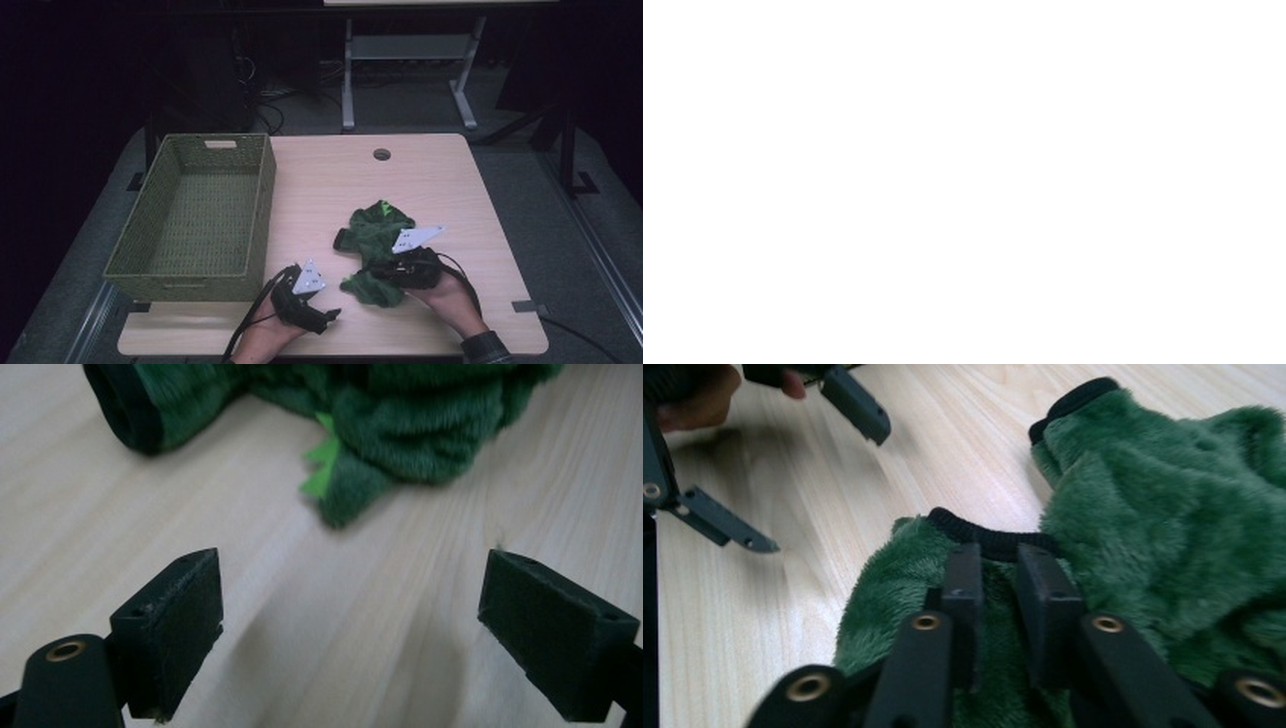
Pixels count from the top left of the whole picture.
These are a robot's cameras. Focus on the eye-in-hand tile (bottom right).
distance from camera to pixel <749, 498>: 20 cm
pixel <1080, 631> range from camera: 6 cm
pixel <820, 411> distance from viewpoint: 24 cm
